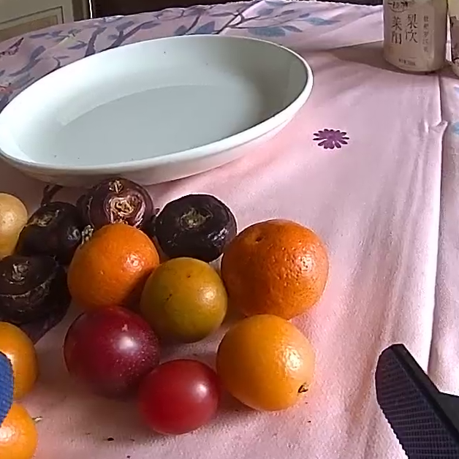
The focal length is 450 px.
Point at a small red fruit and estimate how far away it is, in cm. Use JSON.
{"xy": [178, 395], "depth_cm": 15.2}
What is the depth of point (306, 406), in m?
0.16
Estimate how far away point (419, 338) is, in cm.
17.2
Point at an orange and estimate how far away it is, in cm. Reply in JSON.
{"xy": [266, 360], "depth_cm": 15.2}
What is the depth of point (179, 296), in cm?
17.7
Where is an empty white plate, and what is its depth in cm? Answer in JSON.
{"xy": [151, 107], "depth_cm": 37.8}
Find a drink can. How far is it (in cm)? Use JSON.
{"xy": [414, 31], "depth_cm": 35.0}
